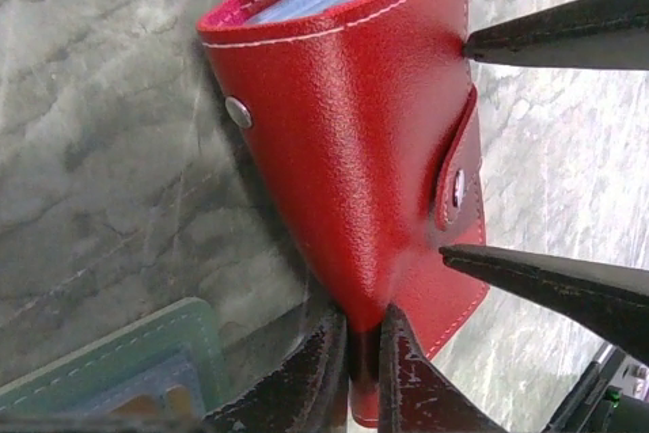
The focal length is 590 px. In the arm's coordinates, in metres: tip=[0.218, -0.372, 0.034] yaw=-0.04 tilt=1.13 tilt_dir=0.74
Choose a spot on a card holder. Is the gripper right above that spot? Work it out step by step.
Card holder: at (364, 122)
Where the gripper would land: (314, 303)
Gap right in the picture ≈ -0.022 m, ignoring height (the point only appears right of the landing spot because of the viewpoint)
Gap up in the picture ≈ 0.048 m
Picture right, in the arm's axes = (cos(yaw), sin(yaw)) = (cos(-0.04), sin(-0.04)) = (0.999, -0.040)
Picture up, in the arm's axes = (-sin(yaw), cos(yaw)) = (0.040, 0.999)
Move = gap right × picture right + gap up × picture up = -0.022 × (0.999, -0.040) + 0.048 × (0.040, 0.999) = (-0.020, 0.049) m
Target = tip + move = (0.218, -0.372) + (-0.020, 0.049) = (0.198, -0.323) m
Distance to move = √((-0.020)² + 0.049²) = 0.053 m
Lined up (within 0.02 m)? 0.053 ≥ 0.02, so no
